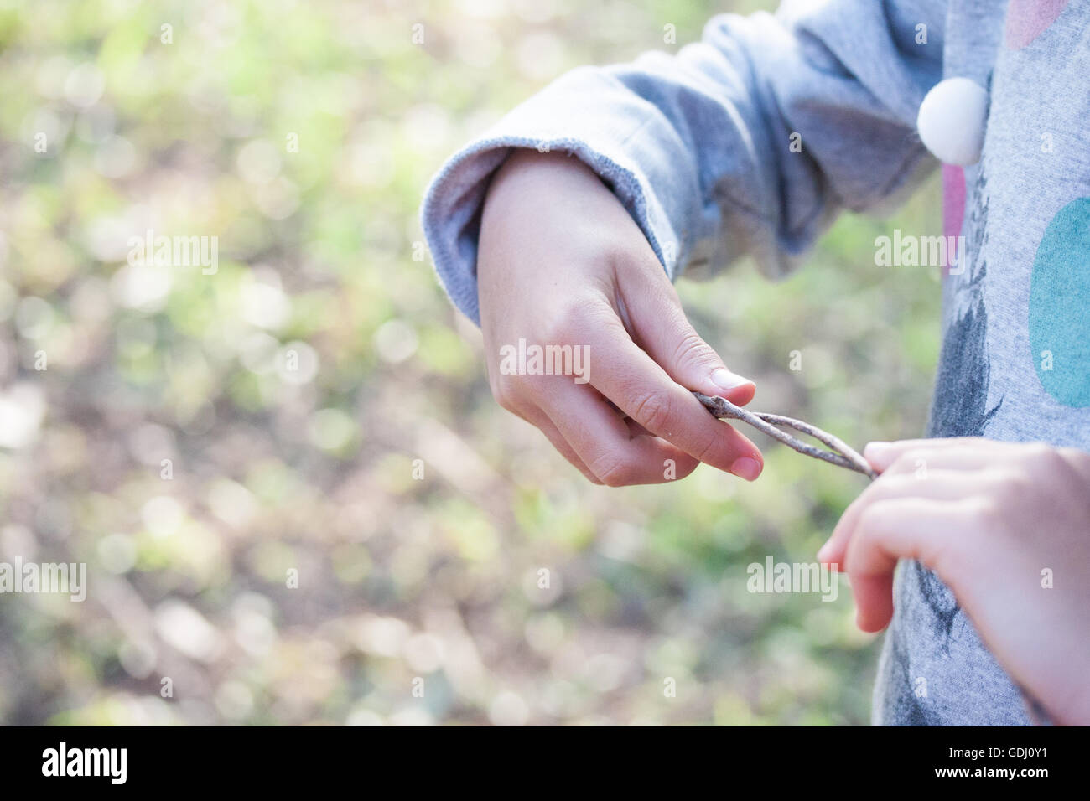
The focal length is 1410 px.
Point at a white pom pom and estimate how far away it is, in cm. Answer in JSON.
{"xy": [954, 121], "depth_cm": 43.2}
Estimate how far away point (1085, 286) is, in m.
0.38
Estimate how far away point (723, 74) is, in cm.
50.4
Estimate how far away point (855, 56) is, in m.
0.48
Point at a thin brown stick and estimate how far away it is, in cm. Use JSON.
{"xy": [798, 425], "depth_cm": 40.0}
